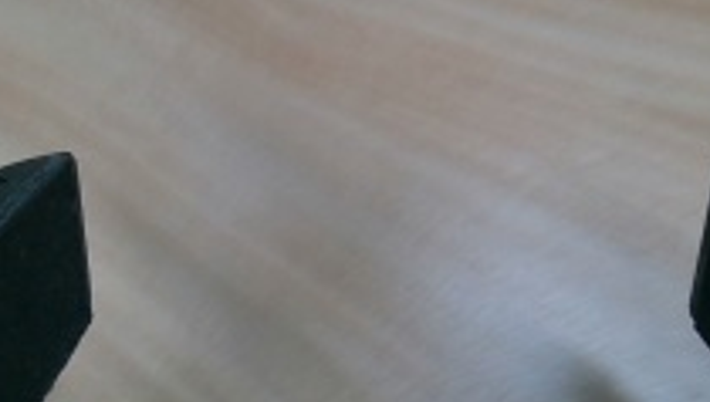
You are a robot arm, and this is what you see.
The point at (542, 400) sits twelve centimetres from the camera.
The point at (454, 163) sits fourteen centimetres from the camera.
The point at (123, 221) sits thirteen centimetres from the camera.
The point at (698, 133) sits fourteen centimetres from the camera.
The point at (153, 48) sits fifteen centimetres from the camera.
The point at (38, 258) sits eight centimetres from the camera.
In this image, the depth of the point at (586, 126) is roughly fourteen centimetres.
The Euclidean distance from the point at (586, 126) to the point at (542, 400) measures five centimetres.
